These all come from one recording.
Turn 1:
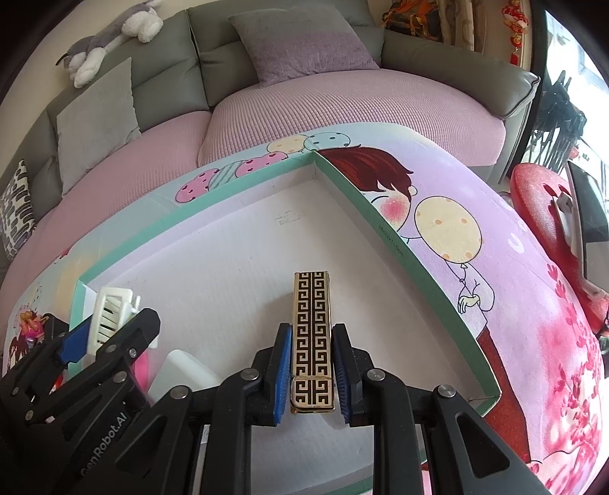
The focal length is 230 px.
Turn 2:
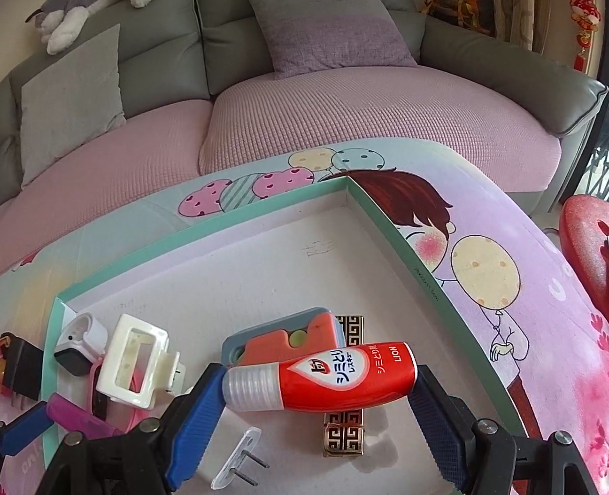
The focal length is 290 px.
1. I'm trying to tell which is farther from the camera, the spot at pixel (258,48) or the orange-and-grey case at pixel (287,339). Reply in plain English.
For the spot at pixel (258,48) versus the orange-and-grey case at pixel (287,339), the deeper object is the spot at pixel (258,48).
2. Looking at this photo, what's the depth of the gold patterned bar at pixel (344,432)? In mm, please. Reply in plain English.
The photo places the gold patterned bar at pixel (344,432) at a depth of 118 mm.
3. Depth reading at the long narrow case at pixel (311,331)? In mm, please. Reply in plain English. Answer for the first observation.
The camera depth at the long narrow case at pixel (311,331) is 110 mm.
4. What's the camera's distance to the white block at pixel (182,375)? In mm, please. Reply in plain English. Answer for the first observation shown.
Measured from the camera, the white block at pixel (182,375) is 107 mm away.
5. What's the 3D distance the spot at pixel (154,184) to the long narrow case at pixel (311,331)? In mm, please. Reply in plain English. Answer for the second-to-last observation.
The distance separating the spot at pixel (154,184) and the long narrow case at pixel (311,331) is roughly 391 mm.
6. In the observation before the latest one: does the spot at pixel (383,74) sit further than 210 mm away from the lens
yes
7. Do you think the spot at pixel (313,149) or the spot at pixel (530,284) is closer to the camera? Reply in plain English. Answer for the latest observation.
In the comparison between the spot at pixel (313,149) and the spot at pixel (530,284), the closer to the camera is the spot at pixel (530,284).
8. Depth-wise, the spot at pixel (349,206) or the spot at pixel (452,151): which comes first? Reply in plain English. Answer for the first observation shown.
Of the spot at pixel (349,206) and the spot at pixel (452,151), the lower depth value goes to the spot at pixel (349,206).
